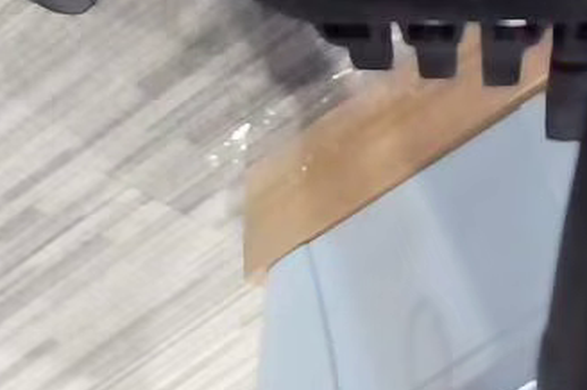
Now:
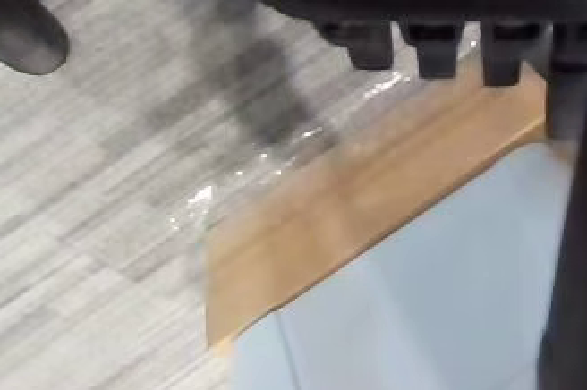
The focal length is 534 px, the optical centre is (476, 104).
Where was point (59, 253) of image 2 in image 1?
[109, 185]
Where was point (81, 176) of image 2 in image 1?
[122, 114]
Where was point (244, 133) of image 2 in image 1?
[273, 75]
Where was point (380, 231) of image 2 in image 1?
[403, 172]
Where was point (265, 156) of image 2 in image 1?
[296, 97]
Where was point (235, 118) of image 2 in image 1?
[263, 61]
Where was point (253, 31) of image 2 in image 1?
out of view
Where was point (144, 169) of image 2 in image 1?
[181, 108]
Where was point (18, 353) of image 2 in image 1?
[81, 276]
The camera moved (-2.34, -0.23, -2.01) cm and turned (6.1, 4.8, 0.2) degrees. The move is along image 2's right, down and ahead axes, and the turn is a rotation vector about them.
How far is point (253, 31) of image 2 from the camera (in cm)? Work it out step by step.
Match in image 1: out of view, so can't triangulate
Depth ≈ 69.3 cm
